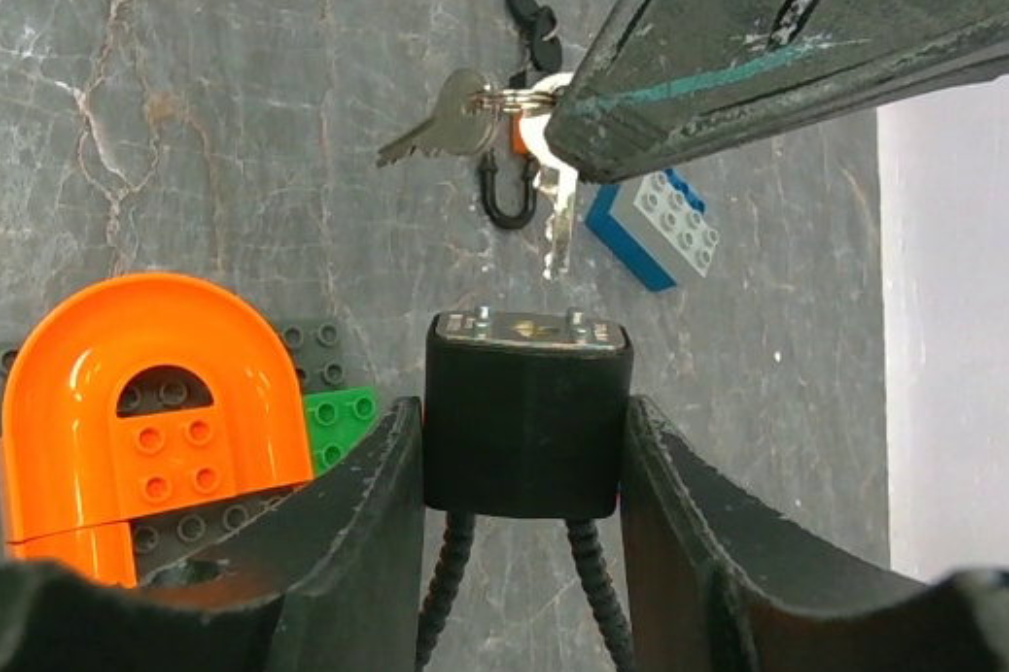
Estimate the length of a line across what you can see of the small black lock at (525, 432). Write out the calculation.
Real size ~ 3.3 cm
Edges: (522, 518), (530, 316)
Apparent size = sqrt((530 - 522)**2 + (518 - 316)**2) = 202 px
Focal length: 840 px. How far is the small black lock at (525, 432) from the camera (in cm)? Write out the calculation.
Depth = focal length * real size / apparent size = 840 * 3.3 / 202 = 13.7 cm
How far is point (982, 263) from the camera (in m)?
0.670
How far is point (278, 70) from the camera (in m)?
0.362
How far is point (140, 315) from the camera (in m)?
0.280
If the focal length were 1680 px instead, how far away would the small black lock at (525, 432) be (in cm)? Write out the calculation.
Depth = focal length * real size / apparent size = 1680 * 3.3 / 202 = 27.4 cm
